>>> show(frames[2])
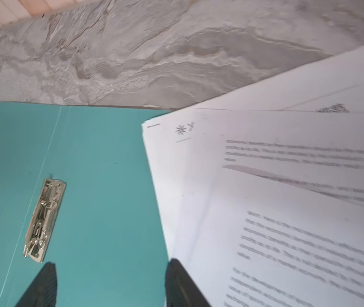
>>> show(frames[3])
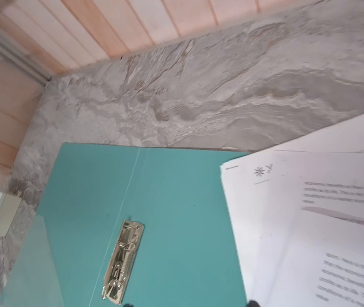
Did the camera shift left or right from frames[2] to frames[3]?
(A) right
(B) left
B
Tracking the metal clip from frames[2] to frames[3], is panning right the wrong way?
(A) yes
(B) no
B
